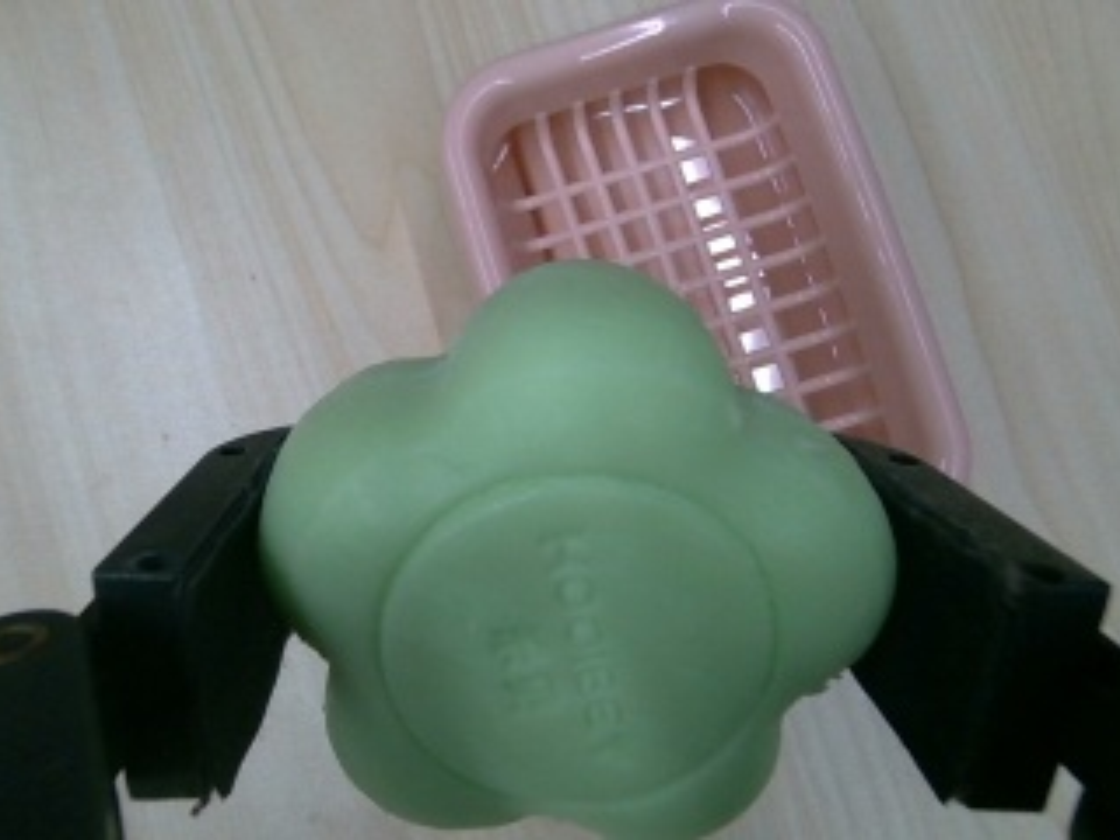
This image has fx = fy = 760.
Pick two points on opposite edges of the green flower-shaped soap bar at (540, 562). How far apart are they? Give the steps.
True size ≈ 5.6 cm
Edge pixels: (346, 383), (769, 772)
Apparent size = √((769 − 346)² + (772 − 383)²) = 575 px
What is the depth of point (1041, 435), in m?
0.18
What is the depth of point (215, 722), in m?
0.07
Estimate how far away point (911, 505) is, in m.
0.08
